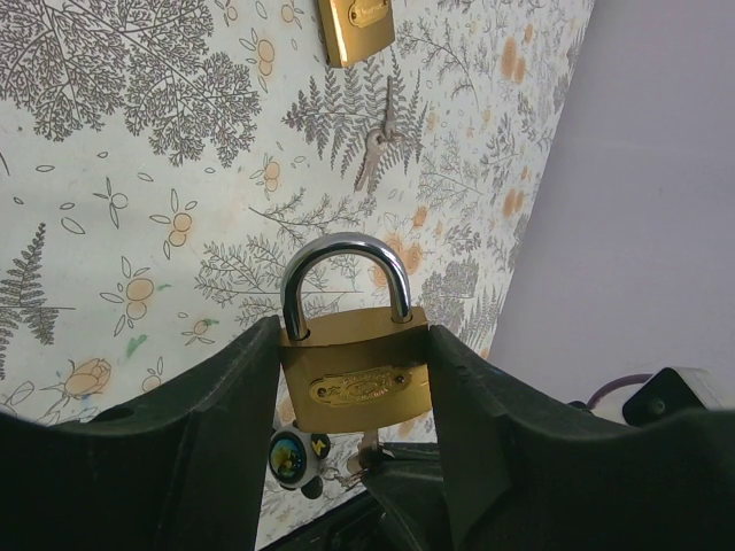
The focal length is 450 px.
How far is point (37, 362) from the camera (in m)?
0.178
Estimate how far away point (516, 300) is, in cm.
70.6
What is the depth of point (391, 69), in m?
0.310
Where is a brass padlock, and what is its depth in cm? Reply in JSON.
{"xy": [356, 372], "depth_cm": 14.1}
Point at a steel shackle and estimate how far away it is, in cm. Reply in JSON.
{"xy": [350, 241], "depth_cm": 12.5}
